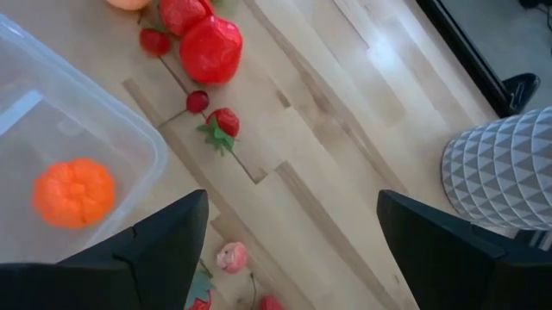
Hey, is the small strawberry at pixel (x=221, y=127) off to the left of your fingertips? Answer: Yes
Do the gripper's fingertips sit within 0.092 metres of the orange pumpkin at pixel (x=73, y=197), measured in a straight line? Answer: No
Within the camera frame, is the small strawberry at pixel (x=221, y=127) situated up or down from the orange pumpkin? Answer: up
